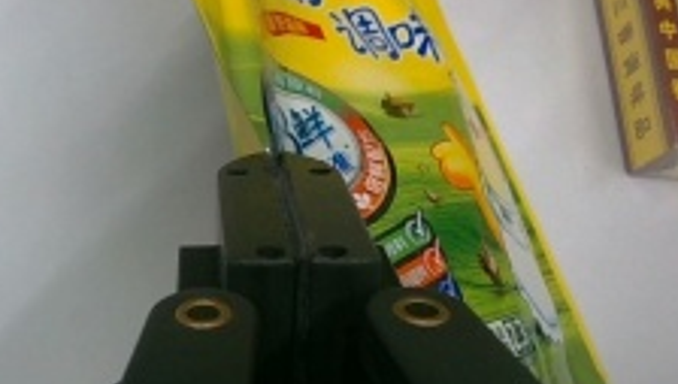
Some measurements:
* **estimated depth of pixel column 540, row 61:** 9.7 inches.
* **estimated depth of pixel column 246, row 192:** 4.1 inches.
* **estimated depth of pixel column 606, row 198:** 9.2 inches.
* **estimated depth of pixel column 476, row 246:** 5.5 inches.
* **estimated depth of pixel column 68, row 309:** 6.9 inches.
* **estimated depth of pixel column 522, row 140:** 9.2 inches.
